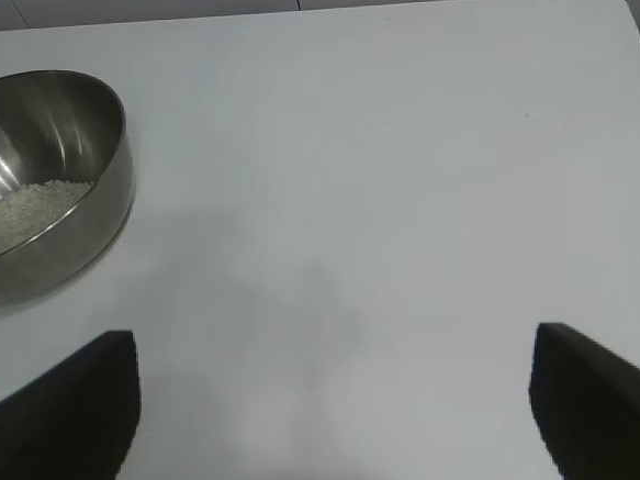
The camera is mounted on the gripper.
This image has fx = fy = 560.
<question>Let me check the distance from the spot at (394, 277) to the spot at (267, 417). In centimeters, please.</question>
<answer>It's about 13.2cm.</answer>
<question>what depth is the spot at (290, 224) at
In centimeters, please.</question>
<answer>44.9cm or so.</answer>
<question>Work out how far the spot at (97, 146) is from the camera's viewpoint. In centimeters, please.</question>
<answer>That's 49.0cm.</answer>
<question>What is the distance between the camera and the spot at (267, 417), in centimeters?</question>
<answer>Somewhere near 35.1cm.</answer>
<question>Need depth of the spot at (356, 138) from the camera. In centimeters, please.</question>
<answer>The spot at (356, 138) sits about 50.5cm away.</answer>
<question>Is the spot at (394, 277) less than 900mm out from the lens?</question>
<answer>yes</answer>
